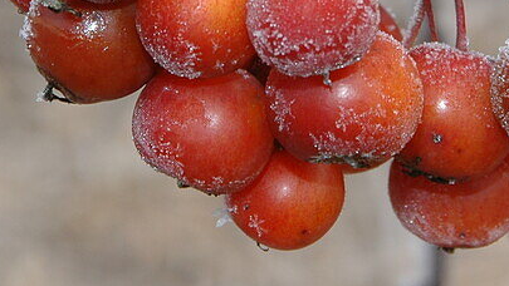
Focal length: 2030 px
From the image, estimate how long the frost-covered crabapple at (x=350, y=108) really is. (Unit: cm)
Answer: 1 cm
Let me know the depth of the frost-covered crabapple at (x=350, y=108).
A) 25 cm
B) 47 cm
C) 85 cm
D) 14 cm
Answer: D)
